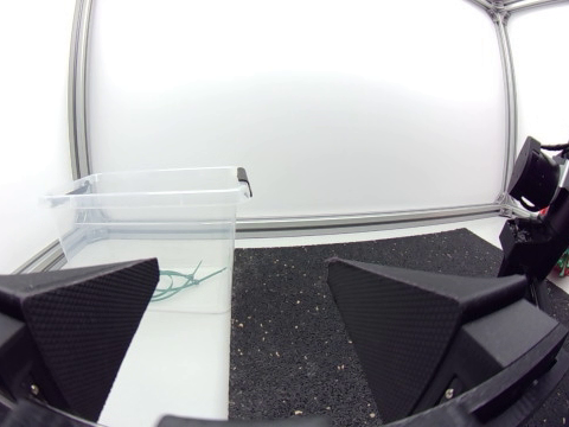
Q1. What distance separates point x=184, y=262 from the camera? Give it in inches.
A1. 12.8 inches

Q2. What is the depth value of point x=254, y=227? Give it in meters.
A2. 0.604 meters

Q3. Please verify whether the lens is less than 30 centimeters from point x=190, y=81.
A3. no

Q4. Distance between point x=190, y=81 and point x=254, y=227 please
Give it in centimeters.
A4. 36.0 centimeters

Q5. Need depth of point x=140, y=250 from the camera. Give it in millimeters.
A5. 302 millimeters

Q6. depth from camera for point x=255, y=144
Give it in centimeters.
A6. 58.4 centimeters

